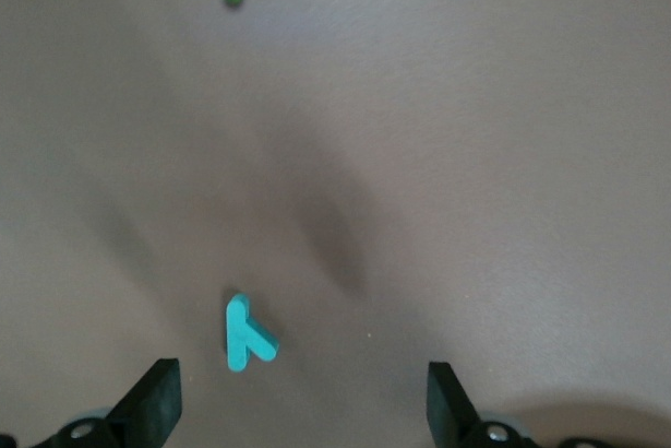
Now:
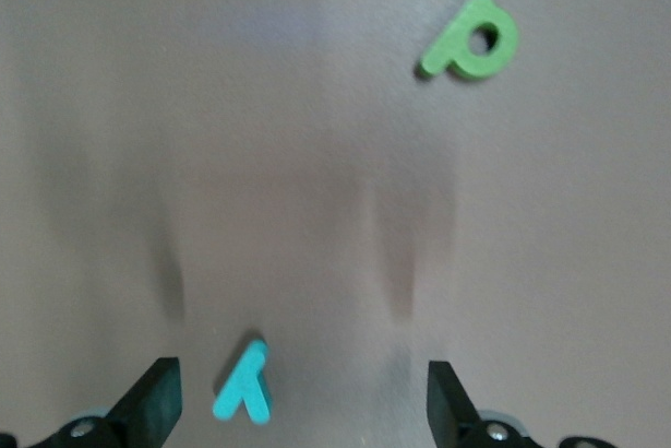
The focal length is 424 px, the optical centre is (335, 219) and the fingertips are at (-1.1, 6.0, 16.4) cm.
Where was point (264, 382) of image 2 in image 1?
[258, 324]
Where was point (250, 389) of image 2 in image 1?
[248, 336]
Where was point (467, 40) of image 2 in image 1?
out of view
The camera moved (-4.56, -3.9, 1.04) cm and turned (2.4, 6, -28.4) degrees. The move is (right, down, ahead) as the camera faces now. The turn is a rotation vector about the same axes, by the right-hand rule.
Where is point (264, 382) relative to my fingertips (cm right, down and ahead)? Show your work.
In image 1: (258, 324)
Lens distortion: small
Without the rotation = (258, 324) rotated by (-2.4, -6, 28.4) degrees = (165, 283)
Shift in x = 165 − 264 = -99 px
Pixels from centre = 165 − 335 = -170 px
Depth = (focal length × move right − pixels from centre × move ahead) ÷ shift = (424 × (-4.56) − (-170) × 1.04) ÷ (-99) = (-1933.44 − (-176.8)) ÷ (-99) = -1756.64 ÷ (-99) = 17.7 cm
Right of the camera = (x − centre x) × depth ÷ focal length = (264 − 335) × 17.7 ÷ 424 = -3.0 cm
Down from the camera = (y − centre y) × depth ÷ focal length = (382 − 219) × 17.7 ÷ 424 = 6.8 cm
Offset = (right, down, depth) − fingertips = (-3.0, 6.8, 17.7) − (-1.1, 6.0, 16.4) = (-1.9, 0.8, 1.3) cm
Would the fingertips close on that exact spot? maybe
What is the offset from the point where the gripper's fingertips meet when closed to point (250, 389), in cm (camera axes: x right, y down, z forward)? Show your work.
In image 1: (248, 336)
Lens distortion: small
Without the rotation = (248, 336) rotated by (-2.4, -6, 28.4) degrees = (149, 290)
Shift in x = 149 − 250 = -101 px
Pixels from centre = 149 − 335 = -186 px
Depth = (focal length × move right − pixels from centre × move ahead) ÷ shift = (424 × (-4.56) − (-186) × 1.04) ÷ (-101) = (-1933.44 − (-193.44)) ÷ (-101) = -1740 ÷ (-101) = 17.2 cm
Right of the camera = (x − centre x) × depth ÷ focal length = (250 − 335) × 17.2 ÷ 424 = -3.4 cm
Down from the camera = (y − centre y) × depth ÷ focal length = (389 − 219) × 17.2 ÷ 424 = 6.9 cm
Offset = (right, down, depth) − fingertips = (-3.4, 6.9, 17.2) − (-1.1, 6.0, 16.4) = (-2.3, 0.9, 0.8) cm
Would the fingertips close on that exact spot? maybe
